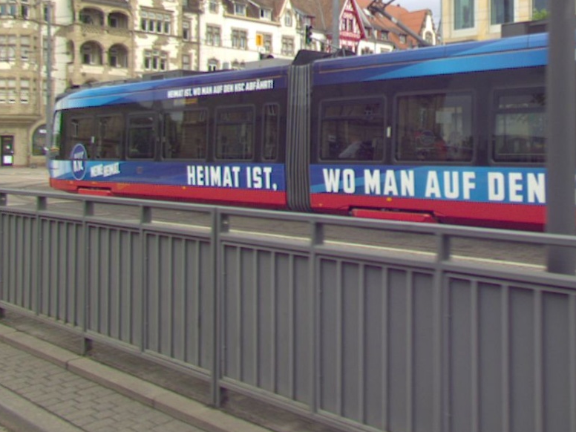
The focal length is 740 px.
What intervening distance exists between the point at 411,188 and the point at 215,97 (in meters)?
6.41

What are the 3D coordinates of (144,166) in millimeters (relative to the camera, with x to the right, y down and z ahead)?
(-3695, -1298, 20099)

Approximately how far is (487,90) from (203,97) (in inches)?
324

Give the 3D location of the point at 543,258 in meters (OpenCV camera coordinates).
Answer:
(3.65, 0.61, 10.30)

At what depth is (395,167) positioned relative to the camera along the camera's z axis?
518 inches

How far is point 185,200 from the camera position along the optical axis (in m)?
18.5

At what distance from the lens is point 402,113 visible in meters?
16.0

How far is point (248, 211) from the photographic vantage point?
662 inches

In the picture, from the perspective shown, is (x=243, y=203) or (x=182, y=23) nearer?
(x=243, y=203)

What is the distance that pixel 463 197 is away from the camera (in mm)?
12062

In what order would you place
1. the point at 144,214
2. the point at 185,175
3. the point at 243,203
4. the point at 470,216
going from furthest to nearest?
the point at 144,214
the point at 185,175
the point at 243,203
the point at 470,216

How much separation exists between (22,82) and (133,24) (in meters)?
11.4

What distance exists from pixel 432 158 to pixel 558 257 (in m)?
5.02

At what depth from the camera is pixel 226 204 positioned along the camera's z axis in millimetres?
17250

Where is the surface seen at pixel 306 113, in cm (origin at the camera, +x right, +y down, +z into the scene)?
(40, -204, 1512)

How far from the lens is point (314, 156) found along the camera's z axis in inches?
587

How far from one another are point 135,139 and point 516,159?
11.9 m

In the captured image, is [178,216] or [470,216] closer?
[470,216]

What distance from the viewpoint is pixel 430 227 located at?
497 inches

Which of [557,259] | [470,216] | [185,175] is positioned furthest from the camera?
[185,175]

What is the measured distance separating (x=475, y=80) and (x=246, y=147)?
9903mm

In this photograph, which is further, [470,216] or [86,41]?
[86,41]

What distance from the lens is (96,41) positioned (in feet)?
229
